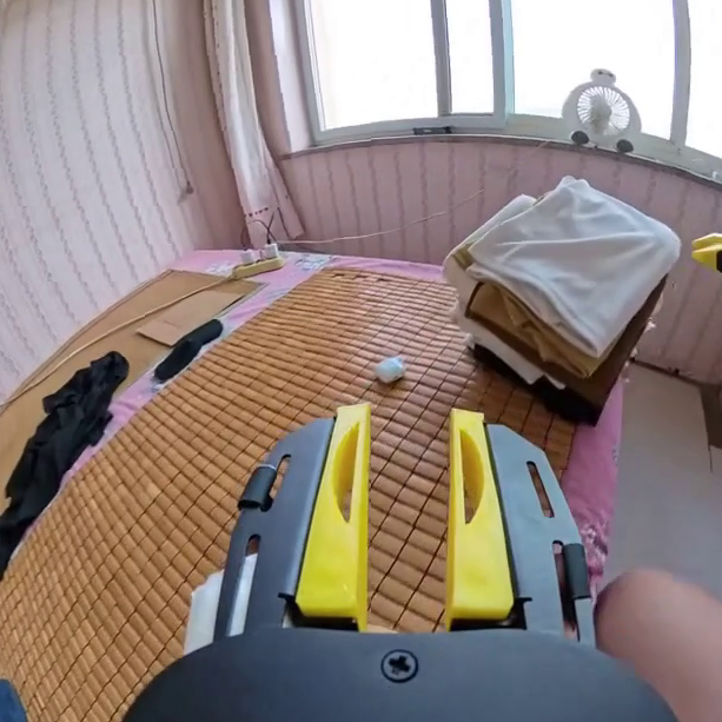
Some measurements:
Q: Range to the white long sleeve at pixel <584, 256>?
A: I'd say 410 mm.
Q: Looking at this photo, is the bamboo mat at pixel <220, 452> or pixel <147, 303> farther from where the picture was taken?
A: Pixel <147, 303>, I'd say.
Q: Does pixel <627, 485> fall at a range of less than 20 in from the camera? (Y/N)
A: N.
